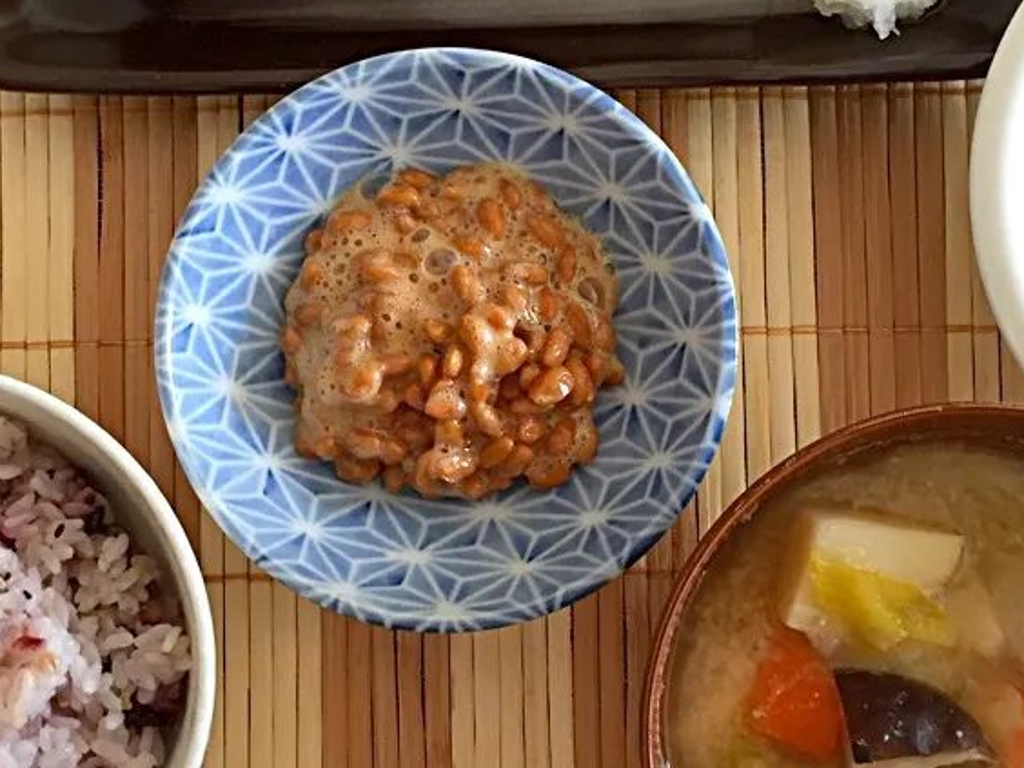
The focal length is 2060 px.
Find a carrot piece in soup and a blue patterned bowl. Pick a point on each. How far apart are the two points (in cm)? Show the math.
Carrot piece in soup: pixel (796, 699), depth ≈ 39.0 cm
Blue patterned bowl: pixel (411, 529), depth ≈ 41.8 cm
Offset across the image ≈ 7.9 cm
Depth offset = 41.8 - 39.0 = 2.8 cm
Distance = √(offset across the image² + depth offset²) = √(7.9² + 2.8²) = 8.4 cm
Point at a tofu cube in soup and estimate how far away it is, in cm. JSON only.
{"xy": [868, 581], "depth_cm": 39.0}
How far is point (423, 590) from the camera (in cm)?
40.7
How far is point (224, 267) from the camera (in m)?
0.42
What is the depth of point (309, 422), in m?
0.42
